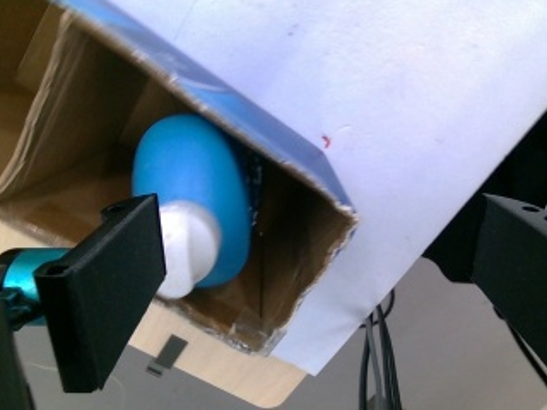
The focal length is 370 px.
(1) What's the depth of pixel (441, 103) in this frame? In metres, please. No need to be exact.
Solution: about 0.32 metres
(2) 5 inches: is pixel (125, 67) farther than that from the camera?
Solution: yes
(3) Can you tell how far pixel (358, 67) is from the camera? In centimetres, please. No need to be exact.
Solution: about 31 centimetres
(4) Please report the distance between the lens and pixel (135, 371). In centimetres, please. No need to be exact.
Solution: about 124 centimetres
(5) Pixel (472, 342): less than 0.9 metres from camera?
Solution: no
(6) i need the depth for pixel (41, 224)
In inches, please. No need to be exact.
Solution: about 7 inches
